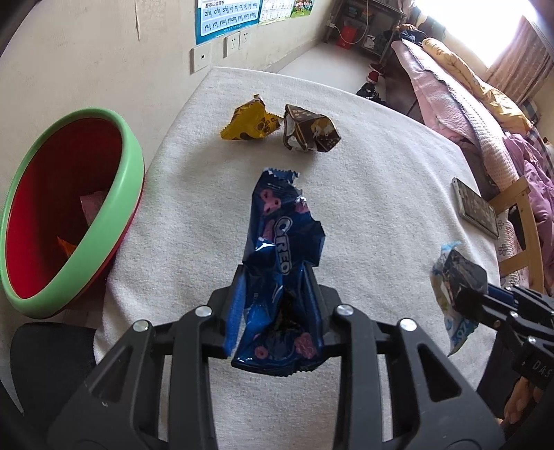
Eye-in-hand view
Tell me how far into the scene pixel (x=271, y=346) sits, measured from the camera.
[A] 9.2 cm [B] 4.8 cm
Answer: A
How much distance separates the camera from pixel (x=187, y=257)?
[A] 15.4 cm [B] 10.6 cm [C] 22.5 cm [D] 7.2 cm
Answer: A
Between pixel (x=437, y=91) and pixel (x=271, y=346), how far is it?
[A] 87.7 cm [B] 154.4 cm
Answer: A
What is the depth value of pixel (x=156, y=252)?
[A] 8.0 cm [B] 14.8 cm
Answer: B
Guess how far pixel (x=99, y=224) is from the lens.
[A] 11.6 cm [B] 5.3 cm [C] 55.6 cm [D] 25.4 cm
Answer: A
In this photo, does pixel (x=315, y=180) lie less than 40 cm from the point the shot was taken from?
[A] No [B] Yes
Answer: B
